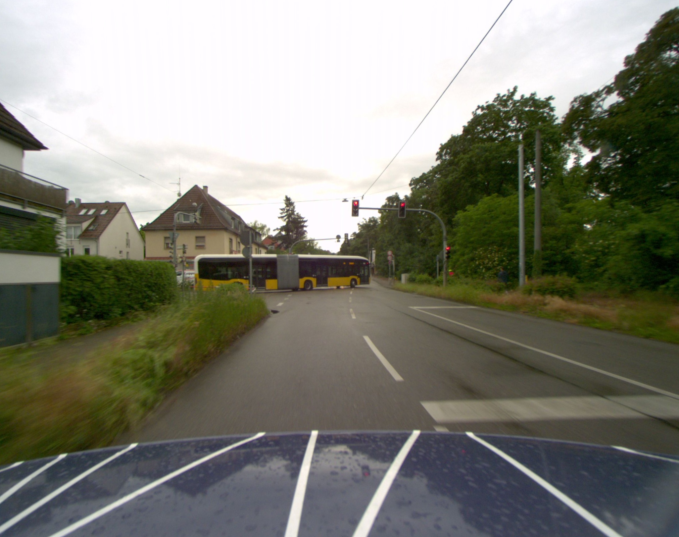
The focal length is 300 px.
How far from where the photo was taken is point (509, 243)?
92.2 feet

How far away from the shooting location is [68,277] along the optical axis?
7015 mm

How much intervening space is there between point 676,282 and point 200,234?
1525 inches

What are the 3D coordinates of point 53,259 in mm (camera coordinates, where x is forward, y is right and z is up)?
(6658, -6839, 222)

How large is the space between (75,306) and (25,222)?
6108 millimetres

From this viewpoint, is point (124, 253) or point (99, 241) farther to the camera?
point (124, 253)

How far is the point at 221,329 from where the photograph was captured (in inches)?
241

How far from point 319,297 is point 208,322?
13.7m

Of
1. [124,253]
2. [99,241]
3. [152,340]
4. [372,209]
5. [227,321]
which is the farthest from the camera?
[124,253]

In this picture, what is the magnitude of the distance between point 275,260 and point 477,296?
1644 centimetres

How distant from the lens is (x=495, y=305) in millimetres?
13372

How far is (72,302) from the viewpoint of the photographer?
6.93m

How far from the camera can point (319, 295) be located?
73.3ft

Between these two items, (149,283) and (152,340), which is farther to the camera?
(149,283)

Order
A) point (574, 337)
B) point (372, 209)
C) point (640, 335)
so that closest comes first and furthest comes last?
point (640, 335), point (574, 337), point (372, 209)

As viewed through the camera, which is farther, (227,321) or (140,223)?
(140,223)

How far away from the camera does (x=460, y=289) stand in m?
16.2

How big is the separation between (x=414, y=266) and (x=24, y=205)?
40.2 m

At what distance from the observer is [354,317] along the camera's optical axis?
1146 centimetres

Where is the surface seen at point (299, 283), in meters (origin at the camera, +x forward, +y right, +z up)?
(26.84, -3.77, -1.34)

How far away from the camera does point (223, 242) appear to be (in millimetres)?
36550

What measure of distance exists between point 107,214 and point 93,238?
4.52 metres

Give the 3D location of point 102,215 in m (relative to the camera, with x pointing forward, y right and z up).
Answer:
(38.12, -31.93, 7.12)
